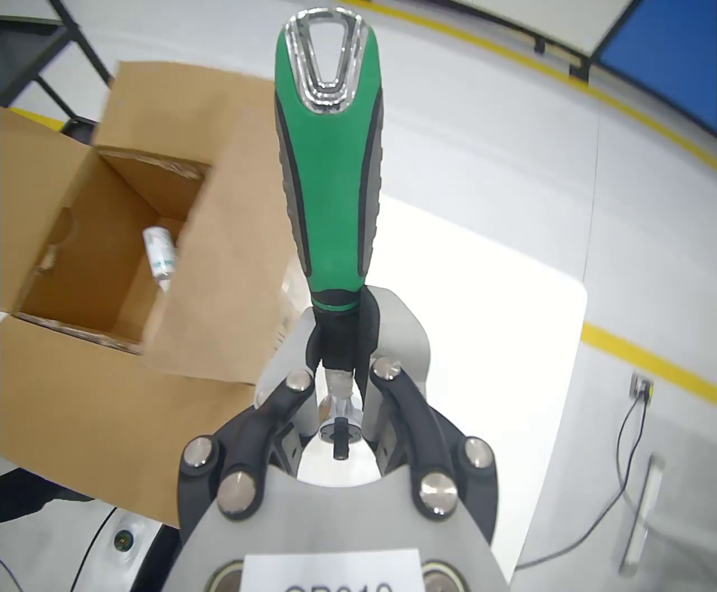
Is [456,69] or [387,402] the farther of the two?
[456,69]

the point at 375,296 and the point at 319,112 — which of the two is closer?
the point at 319,112

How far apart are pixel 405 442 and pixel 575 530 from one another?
57.55 inches

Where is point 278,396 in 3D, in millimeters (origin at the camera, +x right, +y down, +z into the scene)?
(-22, 30, 82)

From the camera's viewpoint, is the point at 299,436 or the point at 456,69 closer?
the point at 299,436

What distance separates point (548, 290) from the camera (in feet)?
1.563

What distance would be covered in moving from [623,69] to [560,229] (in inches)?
50.21

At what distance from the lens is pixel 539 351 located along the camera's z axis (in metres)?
0.449

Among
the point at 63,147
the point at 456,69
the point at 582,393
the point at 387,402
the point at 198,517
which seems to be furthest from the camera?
the point at 456,69

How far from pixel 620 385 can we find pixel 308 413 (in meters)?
1.581

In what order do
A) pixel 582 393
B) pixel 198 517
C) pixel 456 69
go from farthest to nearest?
pixel 456 69
pixel 582 393
pixel 198 517

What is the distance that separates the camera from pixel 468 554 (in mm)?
50

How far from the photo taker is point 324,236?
85mm

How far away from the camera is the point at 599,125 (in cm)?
147.1

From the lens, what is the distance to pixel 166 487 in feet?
0.878

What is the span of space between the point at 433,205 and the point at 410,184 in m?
0.154

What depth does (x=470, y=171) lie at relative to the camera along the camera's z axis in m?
1.328

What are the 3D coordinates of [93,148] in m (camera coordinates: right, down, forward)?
(-0.335, -0.196, 0.326)

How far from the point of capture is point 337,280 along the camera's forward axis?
9.7cm

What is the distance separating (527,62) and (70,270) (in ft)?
7.985

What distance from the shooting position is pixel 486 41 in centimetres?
159.8

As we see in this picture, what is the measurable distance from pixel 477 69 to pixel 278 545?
220.0cm

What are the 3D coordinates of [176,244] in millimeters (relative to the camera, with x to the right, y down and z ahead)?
(-304, -93, 463)
